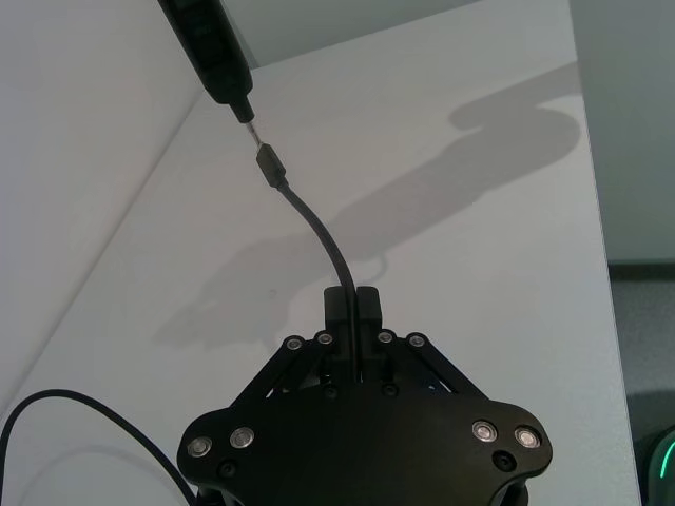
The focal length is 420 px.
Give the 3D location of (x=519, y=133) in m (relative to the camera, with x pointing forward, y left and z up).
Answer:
(0.404, -0.179, 0.119)

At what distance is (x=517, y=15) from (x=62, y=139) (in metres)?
0.60

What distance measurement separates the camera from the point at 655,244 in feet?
3.34

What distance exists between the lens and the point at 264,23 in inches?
28.16

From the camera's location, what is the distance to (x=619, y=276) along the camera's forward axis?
1112mm

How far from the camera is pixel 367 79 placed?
22.90 inches

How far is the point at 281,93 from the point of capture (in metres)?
0.66

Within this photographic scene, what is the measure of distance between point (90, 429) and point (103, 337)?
9.7cm

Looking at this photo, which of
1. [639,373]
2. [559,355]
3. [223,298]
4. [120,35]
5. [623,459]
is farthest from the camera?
[639,373]

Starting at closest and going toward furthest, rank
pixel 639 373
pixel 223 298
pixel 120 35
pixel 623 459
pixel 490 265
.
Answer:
pixel 623 459 → pixel 490 265 → pixel 223 298 → pixel 120 35 → pixel 639 373

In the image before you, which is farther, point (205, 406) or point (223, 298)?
point (223, 298)

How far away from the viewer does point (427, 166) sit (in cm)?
42.2

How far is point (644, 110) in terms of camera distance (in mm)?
787

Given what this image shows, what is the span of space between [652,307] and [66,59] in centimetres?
130.4

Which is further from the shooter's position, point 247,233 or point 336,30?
point 336,30

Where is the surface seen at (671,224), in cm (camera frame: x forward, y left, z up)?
(96.0, -78.3, 7.2)

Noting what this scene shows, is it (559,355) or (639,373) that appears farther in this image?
(639,373)

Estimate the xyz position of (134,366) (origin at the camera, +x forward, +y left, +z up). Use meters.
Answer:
(0.379, 0.186, -0.103)

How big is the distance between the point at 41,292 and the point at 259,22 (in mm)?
551

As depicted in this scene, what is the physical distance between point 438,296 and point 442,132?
209 millimetres

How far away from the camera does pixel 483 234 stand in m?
0.34

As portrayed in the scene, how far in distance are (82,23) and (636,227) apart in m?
1.18

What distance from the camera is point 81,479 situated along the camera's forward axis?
322mm
